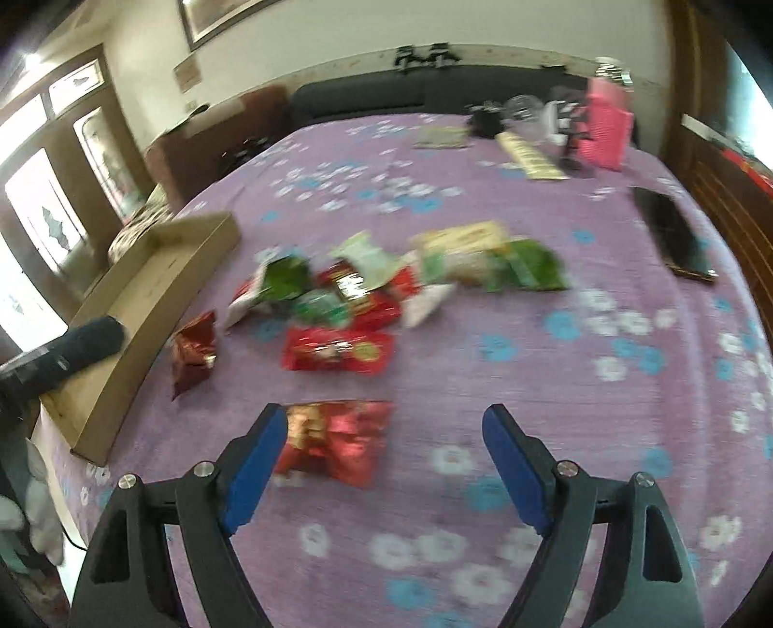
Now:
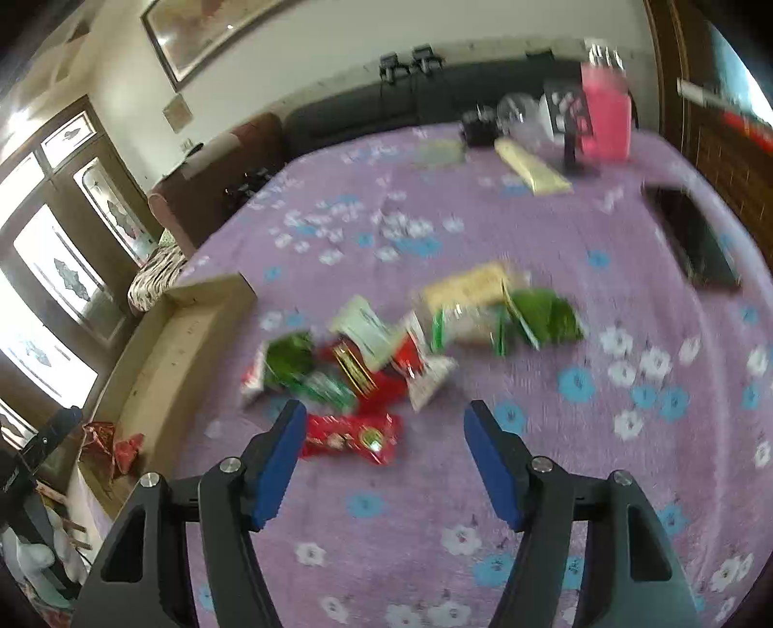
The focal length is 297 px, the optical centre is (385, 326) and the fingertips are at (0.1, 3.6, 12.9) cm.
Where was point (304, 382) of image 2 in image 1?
[298, 301]
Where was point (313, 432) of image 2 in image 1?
[305, 344]
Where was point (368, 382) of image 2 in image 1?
[364, 300]
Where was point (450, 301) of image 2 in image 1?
[447, 246]
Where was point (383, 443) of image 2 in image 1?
[376, 356]
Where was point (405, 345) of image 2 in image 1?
[402, 273]
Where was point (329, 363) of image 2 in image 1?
[325, 286]
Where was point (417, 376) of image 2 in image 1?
[413, 296]
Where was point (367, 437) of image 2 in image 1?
[360, 350]
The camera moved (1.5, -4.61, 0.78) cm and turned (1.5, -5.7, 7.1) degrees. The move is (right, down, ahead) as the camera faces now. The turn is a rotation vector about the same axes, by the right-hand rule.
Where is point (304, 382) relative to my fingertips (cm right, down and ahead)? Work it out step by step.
In image 1: (298, 301)
Lens distortion: small
Without the rotation = (298, 301) rotated by (-1.5, 5.7, -7.1) degrees = (327, 318)
Shift in y = 318 − 382 = -64 px
Pixels from centre = 318 − 326 = -8 px
Depth = (focal length × move down − pixels from centre × move ahead) ÷ shift = (297 × (-4.61) − (-8) × 0.78) ÷ (-64) = (-1369.17 − (-6.24)) ÷ (-64) = -1362.93 ÷ (-64) = 21.3 cm
Right of the camera ≈ -6.0 cm
Down from the camera ≈ 4.1 cm
Offset = (right, down, depth) − fingertips = (-6.0, 4.1, 21.3) − (0.1, 3.6, 12.9) = (-6.1, 0.5, 8.4) cm
Would the fingertips close on that exact spot? no
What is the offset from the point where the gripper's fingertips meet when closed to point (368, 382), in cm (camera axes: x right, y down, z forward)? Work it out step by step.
In image 1: (364, 300)
Lens distortion: small
Without the rotation = (364, 300) rotated by (-1.5, 5.7, -7.1) degrees = (391, 309)
Shift in y = 309 − 382 = -73 px
Pixels from centre = 309 − 326 = -17 px
Depth = (focal length × move down − pixels from centre × move ahead) ÷ shift = (297 × (-4.61) − (-17) × 0.78) ÷ (-73) = (-1369.17 − (-13.26)) ÷ (-73) = -1355.91 ÷ (-73) = 18.6 cm
Right of the camera = (x − centre x) × depth ÷ focal length = (368 − 385) × 18.6 ÷ 297 = -1.1 cm
Down from the camera = (y − centre y) × depth ÷ focal length = (382 − 326) × 18.6 ÷ 297 = 3.5 cm
Offset = (right, down, depth) − fingertips = (-1.1, 3.5, 18.6) − (0.1, 3.6, 12.9) = (-1.2, -0.1, 5.7) cm
Would the fingertips close on that exact spot? no
